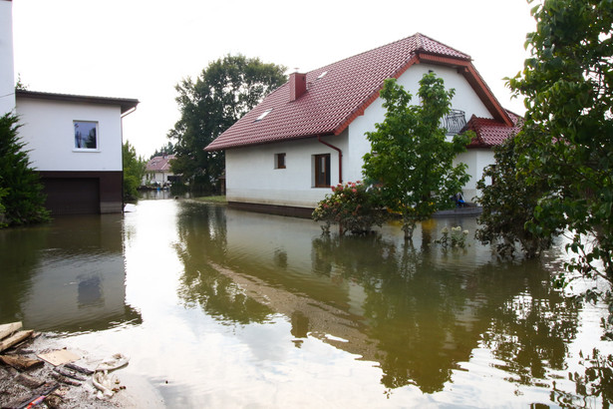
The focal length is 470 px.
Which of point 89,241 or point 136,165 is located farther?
point 136,165

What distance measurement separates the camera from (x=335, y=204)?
1234 cm

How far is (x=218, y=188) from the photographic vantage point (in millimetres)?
43062

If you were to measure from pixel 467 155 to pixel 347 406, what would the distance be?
1763 centimetres

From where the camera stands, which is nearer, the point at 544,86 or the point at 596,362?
the point at 544,86

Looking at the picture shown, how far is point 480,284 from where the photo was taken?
23.7 ft

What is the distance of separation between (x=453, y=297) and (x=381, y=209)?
5988 millimetres

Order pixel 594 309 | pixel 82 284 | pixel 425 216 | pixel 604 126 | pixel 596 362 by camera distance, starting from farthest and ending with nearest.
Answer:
pixel 425 216 → pixel 82 284 → pixel 594 309 → pixel 596 362 → pixel 604 126

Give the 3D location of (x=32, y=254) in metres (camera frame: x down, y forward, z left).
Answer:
(1.08, 10.17, 5.88)

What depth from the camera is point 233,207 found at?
24.8 m

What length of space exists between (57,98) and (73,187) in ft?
12.4

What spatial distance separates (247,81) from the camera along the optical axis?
145 feet

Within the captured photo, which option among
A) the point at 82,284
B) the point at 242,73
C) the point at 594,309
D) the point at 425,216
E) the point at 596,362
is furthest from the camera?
the point at 242,73

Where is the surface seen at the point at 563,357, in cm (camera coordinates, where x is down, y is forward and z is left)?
(144, 446, -242)

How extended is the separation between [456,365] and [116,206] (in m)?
19.5

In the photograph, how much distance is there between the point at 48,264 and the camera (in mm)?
9055

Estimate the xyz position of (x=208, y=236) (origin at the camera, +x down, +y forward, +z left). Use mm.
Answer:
(891, 13055, 2687)

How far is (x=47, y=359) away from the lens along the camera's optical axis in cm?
444

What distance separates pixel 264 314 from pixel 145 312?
1550mm

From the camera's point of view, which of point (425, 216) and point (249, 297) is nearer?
point (249, 297)

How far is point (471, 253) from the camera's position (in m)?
9.84

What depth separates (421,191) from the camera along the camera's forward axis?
34.7 feet

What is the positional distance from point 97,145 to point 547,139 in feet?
66.4
